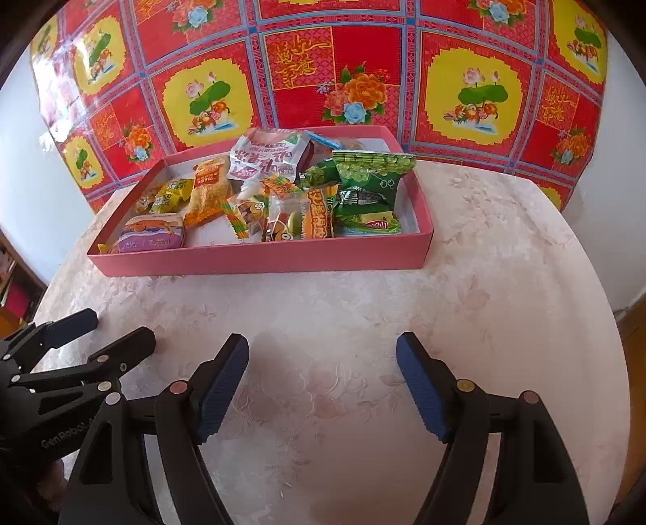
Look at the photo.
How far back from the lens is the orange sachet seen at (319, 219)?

14.6cm

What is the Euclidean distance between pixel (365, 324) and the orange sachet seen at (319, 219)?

6.6cm

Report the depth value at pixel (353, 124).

22.7cm

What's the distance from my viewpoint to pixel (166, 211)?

19.8cm

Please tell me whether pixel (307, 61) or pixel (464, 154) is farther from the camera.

Pixel (464, 154)

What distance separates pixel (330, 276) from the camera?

15.2cm

